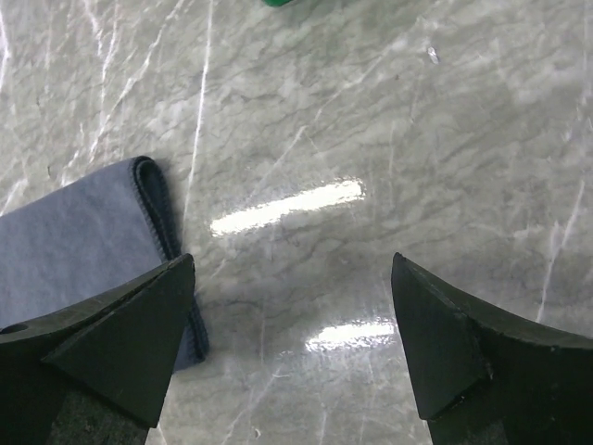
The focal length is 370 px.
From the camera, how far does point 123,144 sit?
0.966ft

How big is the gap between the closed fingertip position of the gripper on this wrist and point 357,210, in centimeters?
8.1

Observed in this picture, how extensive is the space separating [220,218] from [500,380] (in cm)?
21.5

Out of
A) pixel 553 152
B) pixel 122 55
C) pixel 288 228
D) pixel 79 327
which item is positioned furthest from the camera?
pixel 122 55

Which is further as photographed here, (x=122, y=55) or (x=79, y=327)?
(x=122, y=55)

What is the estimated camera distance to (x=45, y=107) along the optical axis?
334 mm

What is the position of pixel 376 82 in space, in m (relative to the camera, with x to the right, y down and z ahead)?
(0.042, -0.081, 0.211)

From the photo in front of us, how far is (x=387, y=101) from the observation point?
0.686ft

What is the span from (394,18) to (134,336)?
207 mm

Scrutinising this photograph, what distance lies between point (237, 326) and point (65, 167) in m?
0.22

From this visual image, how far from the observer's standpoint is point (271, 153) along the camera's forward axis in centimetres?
24.0

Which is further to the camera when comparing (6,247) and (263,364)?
(6,247)

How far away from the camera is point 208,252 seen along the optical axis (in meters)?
0.26

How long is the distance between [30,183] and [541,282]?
42.1 cm

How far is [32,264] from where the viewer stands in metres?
0.33

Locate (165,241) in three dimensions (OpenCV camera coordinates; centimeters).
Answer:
(-10.0, 1.5, 26.2)

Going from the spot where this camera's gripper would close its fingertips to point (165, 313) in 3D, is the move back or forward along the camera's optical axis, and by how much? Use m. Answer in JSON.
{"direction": "back", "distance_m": 0.029}

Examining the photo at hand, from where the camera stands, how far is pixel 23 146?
34.9 cm

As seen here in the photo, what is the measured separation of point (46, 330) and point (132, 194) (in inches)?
8.16

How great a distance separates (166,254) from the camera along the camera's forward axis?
25.3cm

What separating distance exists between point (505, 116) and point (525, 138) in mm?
15

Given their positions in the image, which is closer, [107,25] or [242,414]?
[242,414]

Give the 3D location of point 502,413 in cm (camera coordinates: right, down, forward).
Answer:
(3.7, 3.6, 6.8)

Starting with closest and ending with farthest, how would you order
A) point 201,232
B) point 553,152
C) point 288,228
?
point 553,152
point 288,228
point 201,232

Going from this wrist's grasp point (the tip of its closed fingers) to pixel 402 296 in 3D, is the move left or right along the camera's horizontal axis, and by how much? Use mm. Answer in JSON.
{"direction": "right", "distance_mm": 42}

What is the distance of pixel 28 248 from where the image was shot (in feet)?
1.10

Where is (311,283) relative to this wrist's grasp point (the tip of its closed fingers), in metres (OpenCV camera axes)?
(0.010, 0.021, 0.080)
